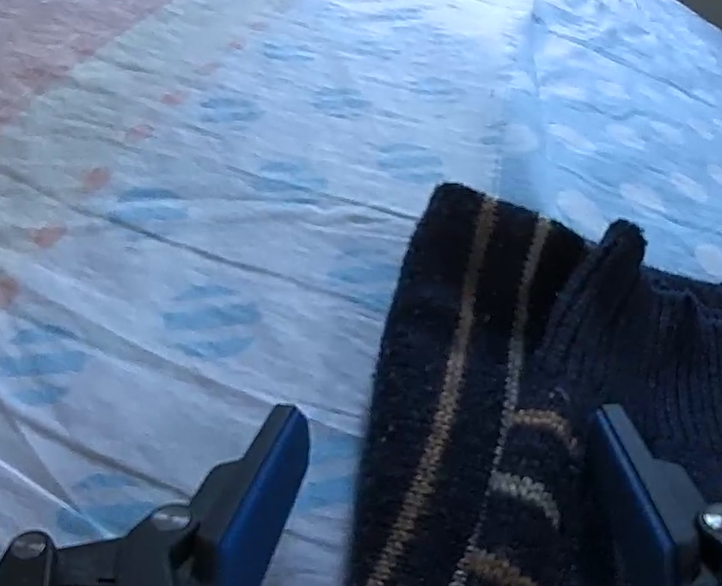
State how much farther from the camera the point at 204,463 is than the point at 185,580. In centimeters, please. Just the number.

6.0

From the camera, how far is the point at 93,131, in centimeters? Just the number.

19.9

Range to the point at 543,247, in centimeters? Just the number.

16.1

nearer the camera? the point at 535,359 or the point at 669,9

point at 535,359

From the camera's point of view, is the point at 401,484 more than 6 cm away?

Yep.

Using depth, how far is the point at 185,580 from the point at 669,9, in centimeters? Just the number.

107.9

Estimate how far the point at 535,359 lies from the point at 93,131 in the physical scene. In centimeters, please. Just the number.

19.6

